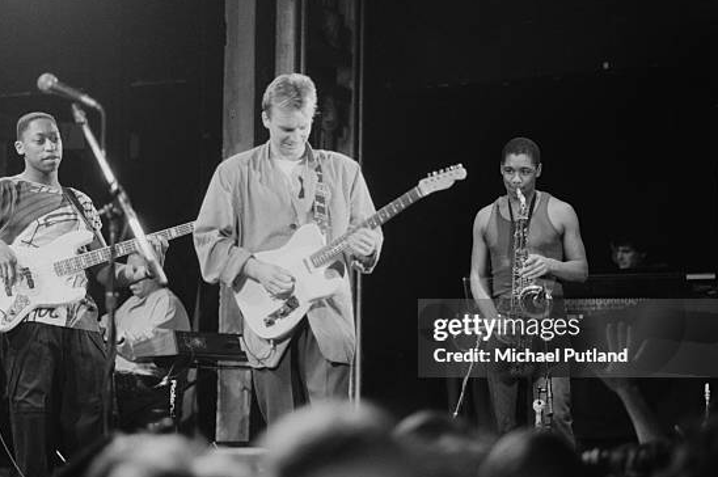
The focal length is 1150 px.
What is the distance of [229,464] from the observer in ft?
4.66

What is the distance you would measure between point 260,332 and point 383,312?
107 centimetres

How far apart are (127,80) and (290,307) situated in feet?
6.35

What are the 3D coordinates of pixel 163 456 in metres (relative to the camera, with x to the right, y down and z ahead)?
(-0.24, 0.27, 1.42)

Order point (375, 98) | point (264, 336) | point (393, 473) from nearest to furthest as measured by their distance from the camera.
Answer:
point (393, 473)
point (264, 336)
point (375, 98)

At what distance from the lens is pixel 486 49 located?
7141mm

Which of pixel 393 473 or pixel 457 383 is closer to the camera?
pixel 393 473

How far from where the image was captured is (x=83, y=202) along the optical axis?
229 inches

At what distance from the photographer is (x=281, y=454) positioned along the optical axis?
1137mm

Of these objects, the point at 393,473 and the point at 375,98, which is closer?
the point at 393,473

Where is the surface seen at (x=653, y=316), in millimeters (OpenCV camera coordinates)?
(1585, 420, 6238)

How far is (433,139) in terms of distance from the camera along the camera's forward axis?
23.3 feet

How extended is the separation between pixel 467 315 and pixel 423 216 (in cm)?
65

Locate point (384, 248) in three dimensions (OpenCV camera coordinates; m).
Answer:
(0.15, 0.06, 6.72)

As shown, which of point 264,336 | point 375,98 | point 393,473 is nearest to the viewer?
point 393,473

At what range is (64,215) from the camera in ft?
19.0

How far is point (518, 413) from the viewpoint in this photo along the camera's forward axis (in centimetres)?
602

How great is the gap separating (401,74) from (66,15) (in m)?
2.05

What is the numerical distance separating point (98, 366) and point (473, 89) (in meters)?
2.92

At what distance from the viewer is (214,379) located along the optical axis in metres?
6.54

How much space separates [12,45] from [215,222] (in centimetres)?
163

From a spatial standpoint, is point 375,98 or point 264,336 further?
point 375,98

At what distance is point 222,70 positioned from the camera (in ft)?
21.9
